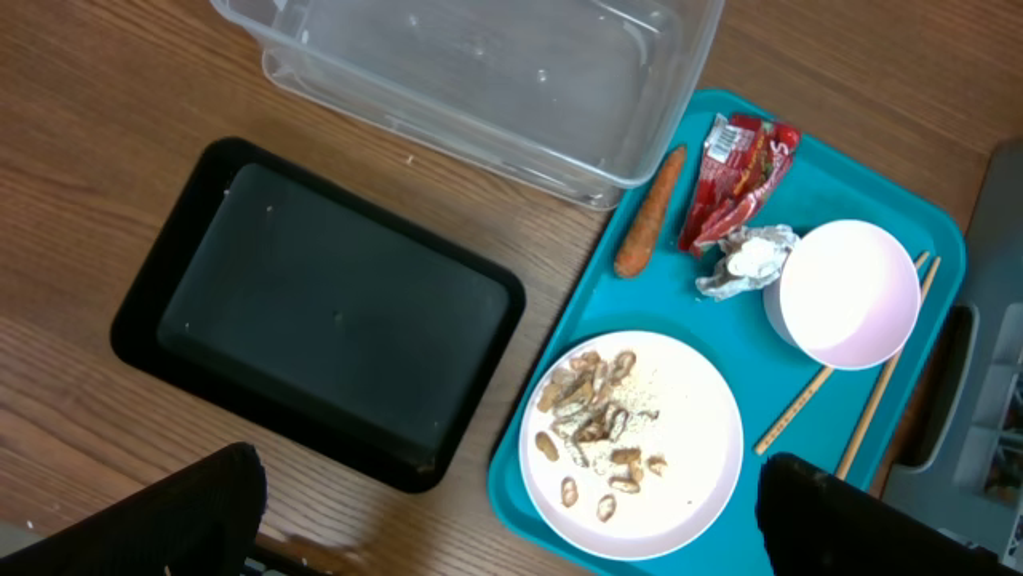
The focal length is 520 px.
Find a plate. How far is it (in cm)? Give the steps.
Location: (665, 514)
Endpoints: (520, 445), (742, 445)
Apparent size = 742 - 520 = 222 px
Physical size ≈ 18.4 cm
Distance = focal length × physical size / apparent size = 520 × 18.4 / 222 = 43.1 cm
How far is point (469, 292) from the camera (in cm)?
43.2
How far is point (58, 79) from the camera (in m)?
0.41
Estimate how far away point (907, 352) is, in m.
0.46
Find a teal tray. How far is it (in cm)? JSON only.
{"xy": [828, 191], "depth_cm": 46.2}
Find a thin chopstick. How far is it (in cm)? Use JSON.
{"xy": [932, 272], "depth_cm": 46.3}
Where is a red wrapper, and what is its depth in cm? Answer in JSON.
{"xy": [752, 143], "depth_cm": 43.7}
